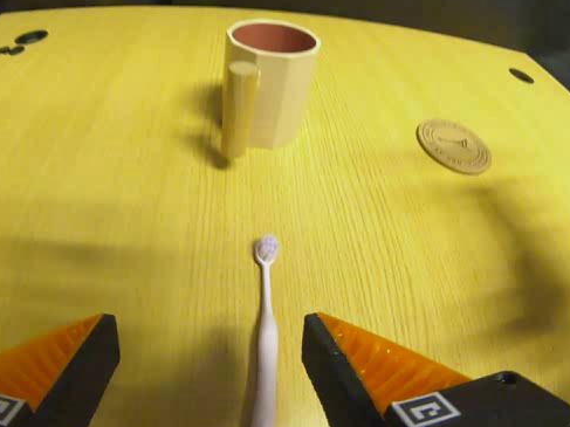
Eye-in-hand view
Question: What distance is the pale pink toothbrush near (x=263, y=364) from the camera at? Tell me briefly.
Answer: 195 mm.

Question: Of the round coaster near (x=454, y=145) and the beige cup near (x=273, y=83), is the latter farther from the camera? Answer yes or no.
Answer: no

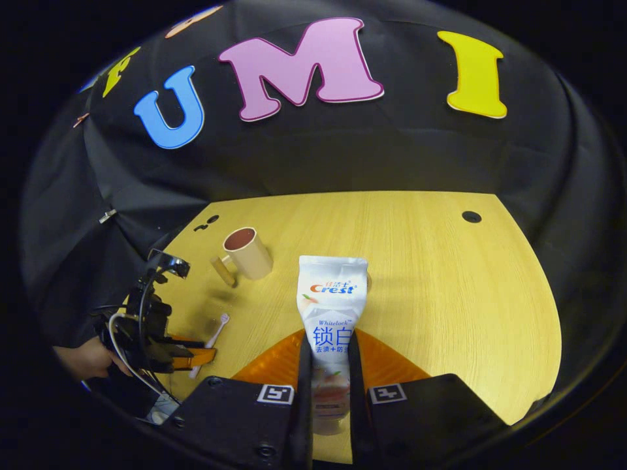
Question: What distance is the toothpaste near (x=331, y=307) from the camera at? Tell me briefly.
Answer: 117 mm.

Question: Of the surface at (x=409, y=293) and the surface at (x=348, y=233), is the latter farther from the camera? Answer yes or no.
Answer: yes

